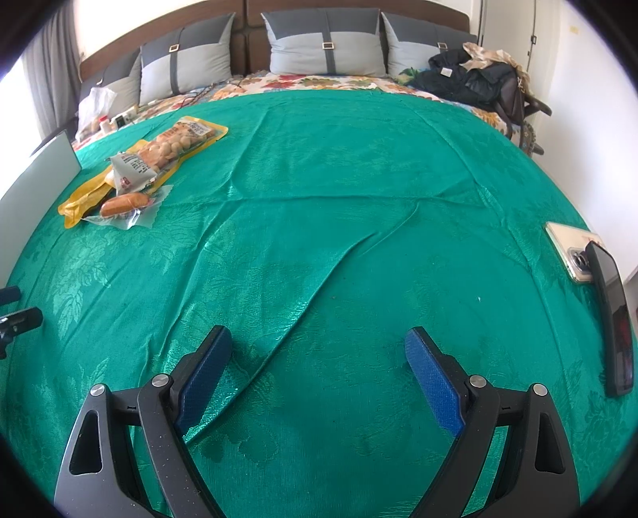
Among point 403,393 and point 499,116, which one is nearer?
point 403,393

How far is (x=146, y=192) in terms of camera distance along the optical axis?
0.648 feet

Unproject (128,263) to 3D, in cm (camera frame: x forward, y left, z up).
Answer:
(14.7, 14.3, 0.0)

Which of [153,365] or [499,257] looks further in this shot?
[499,257]

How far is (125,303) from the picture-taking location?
0.127 metres

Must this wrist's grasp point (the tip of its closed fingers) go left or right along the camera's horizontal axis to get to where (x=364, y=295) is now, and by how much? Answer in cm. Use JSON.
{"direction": "right", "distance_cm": 2.5}

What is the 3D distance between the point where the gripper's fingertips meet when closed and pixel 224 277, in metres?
0.063

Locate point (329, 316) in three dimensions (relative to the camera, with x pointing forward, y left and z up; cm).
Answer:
(12.5, -0.7, -2.7)

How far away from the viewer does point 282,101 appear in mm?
361

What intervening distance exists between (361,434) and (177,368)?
8.1 centimetres

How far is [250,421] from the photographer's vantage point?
9.2 cm

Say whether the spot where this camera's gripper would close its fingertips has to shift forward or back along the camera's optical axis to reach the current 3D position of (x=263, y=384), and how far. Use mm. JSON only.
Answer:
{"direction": "back", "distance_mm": 26}

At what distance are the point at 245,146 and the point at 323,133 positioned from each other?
92 millimetres

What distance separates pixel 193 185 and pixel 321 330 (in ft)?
0.592

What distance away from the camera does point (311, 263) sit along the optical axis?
5.72 inches

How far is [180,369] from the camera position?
0.074m

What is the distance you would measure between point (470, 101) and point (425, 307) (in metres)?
1.098

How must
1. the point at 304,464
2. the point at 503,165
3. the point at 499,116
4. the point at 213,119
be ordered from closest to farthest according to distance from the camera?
the point at 304,464 → the point at 503,165 → the point at 213,119 → the point at 499,116

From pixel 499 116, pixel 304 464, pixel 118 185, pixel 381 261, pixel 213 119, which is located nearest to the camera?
pixel 304 464

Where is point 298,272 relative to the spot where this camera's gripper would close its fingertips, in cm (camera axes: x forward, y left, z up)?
(1.2, 1.1, 3.2)

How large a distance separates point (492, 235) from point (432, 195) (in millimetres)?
62

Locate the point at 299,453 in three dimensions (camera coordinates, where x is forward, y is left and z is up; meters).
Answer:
(0.083, 0.007, -0.082)

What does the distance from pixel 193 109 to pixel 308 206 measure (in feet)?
1.389

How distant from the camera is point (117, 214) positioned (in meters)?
0.177

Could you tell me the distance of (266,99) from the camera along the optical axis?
37.8cm

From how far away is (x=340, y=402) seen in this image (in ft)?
0.321

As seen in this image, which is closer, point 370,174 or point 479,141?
point 370,174
